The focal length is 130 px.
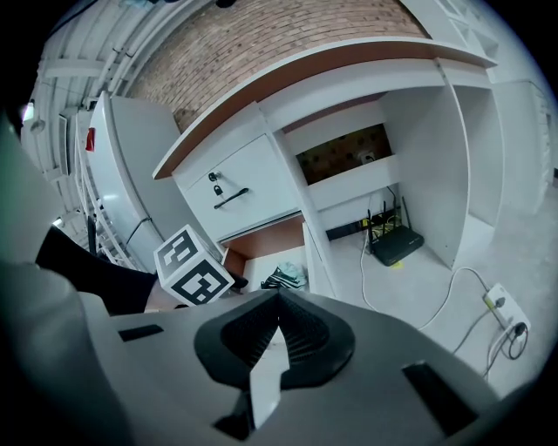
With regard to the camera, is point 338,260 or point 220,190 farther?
point 338,260

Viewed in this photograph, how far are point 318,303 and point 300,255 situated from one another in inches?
12.69

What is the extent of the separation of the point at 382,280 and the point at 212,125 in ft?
2.555

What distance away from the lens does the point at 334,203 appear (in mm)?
673

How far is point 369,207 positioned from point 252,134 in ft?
2.555

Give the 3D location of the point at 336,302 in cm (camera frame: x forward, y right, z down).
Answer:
(7.6, 3.8, 5.2)

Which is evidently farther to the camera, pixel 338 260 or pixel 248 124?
pixel 338 260

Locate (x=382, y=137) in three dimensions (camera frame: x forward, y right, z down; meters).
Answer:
(0.573, 0.599, -0.509)

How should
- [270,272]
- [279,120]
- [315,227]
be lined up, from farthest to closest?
1. [270,272]
2. [315,227]
3. [279,120]

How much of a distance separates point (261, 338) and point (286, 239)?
318mm

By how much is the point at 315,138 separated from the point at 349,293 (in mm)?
724

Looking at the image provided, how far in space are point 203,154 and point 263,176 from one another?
0.172m

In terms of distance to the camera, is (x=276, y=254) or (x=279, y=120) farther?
(x=276, y=254)

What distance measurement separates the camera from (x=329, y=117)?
0.491 m

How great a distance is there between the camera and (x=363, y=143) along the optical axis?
62.3cm

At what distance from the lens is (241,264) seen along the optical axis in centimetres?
46.8

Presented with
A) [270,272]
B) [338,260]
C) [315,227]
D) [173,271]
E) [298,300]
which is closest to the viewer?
[298,300]

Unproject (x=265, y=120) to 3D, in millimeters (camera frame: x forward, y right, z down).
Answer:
(231, -29, -214)

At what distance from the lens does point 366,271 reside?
0.536 metres

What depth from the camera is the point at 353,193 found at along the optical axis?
0.627 metres

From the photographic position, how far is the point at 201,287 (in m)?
0.133

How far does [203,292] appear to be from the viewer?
136 millimetres

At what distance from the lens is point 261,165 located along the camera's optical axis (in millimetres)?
269
